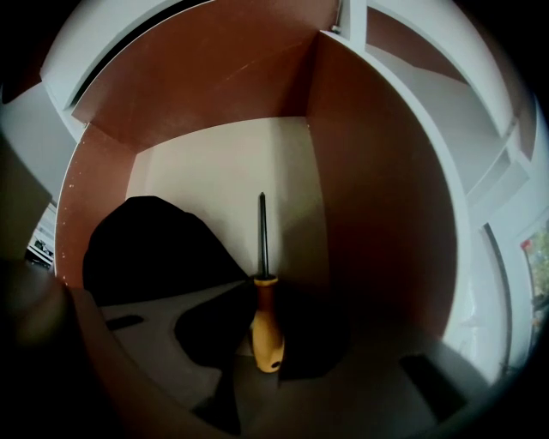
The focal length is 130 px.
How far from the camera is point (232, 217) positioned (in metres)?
0.121

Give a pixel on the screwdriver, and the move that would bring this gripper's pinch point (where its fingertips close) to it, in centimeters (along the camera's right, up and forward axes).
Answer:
(267, 320), offset (0.5, -3.9, -0.6)

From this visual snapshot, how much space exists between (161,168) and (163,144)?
0.143ft

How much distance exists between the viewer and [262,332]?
99mm

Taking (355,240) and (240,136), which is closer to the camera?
(355,240)

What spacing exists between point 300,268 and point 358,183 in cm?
8.4

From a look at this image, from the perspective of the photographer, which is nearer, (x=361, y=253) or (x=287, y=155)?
(x=361, y=253)

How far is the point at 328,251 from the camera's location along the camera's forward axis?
11.2 cm

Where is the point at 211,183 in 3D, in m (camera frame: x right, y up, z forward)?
(-0.061, 0.037, 0.127)

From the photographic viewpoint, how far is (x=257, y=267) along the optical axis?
0.114 meters

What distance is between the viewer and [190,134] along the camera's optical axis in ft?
0.455

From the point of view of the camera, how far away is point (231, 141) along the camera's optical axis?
5.22 inches

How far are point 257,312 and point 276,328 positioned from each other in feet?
0.081

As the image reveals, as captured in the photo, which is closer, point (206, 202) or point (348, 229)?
point (348, 229)

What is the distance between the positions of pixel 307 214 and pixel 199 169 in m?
0.126

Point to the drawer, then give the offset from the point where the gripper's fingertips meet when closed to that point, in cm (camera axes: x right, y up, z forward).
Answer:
[377, 224], offset (5.8, 5.1, -5.6)

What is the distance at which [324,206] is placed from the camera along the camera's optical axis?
0.116m

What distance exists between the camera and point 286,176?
0.123 metres

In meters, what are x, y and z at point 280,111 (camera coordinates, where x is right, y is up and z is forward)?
(0.012, 0.124, 0.124)
